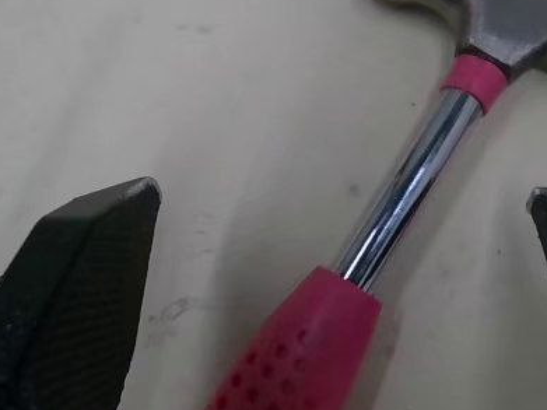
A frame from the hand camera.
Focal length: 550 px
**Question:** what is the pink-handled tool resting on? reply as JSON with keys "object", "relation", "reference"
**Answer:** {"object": "pink-handled tool", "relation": "on", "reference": "pale, scuffed surface"}

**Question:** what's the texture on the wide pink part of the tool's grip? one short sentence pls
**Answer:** It has a pattern of small round dimples.

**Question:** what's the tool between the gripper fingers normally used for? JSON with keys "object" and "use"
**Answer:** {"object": "hammer", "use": "driving in nails"}

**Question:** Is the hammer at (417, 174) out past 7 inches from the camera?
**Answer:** Nope.

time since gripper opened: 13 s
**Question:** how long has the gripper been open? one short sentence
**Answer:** The gripper has been open for 13 s.

